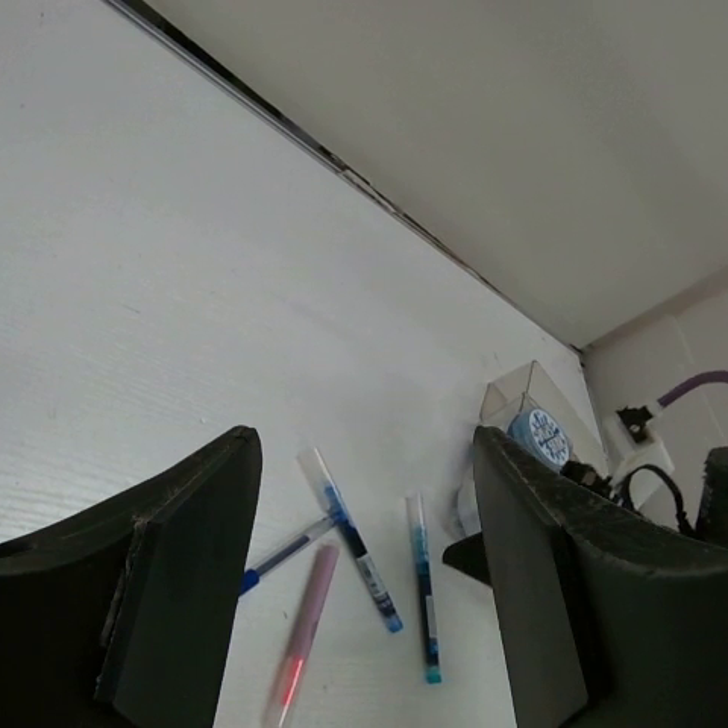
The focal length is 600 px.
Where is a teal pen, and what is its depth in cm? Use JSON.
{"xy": [422, 592], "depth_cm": 44.9}
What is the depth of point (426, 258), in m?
0.70
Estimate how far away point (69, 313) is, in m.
0.33
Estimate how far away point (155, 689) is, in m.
0.08
